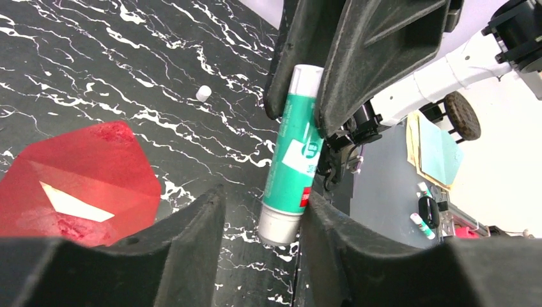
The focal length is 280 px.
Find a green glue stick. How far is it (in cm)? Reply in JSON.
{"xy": [298, 147], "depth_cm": 10.7}
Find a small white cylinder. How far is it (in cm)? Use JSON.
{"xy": [204, 92], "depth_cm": 46.9}
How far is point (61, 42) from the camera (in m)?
0.384
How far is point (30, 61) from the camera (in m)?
0.354
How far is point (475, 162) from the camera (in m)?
1.849
